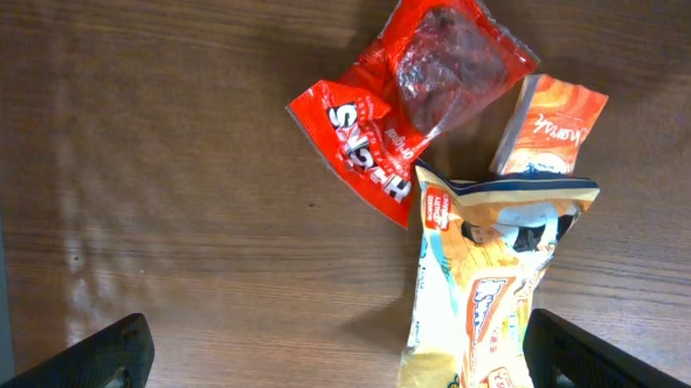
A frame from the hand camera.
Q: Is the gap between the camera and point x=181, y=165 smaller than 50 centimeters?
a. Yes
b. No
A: a.
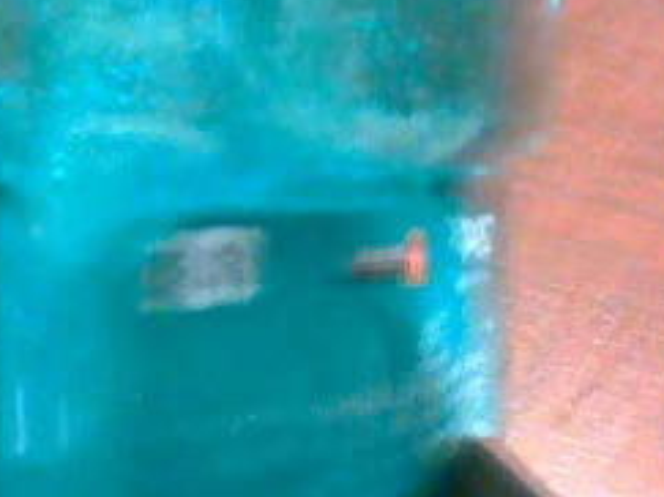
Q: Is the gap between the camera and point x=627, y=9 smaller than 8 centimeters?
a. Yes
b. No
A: b.
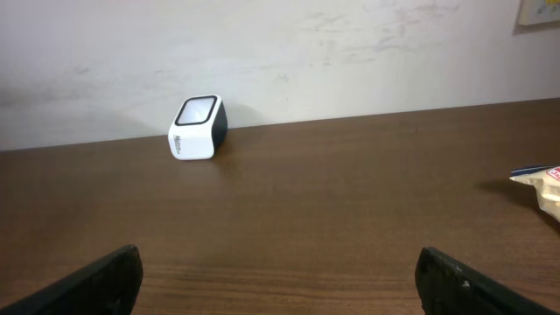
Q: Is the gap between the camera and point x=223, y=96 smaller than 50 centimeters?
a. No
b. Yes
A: a.
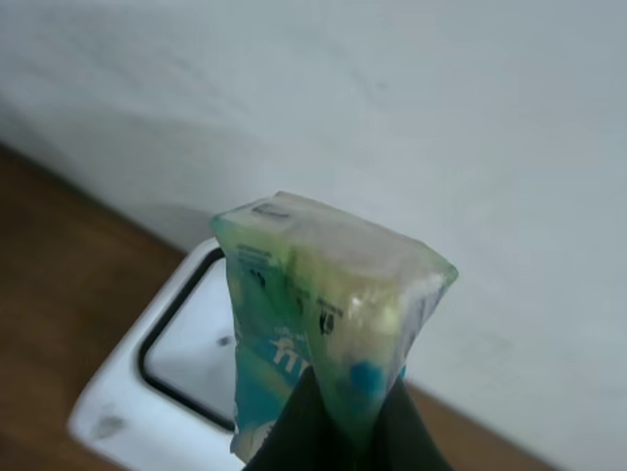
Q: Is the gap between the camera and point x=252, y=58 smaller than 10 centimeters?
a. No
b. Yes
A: a.
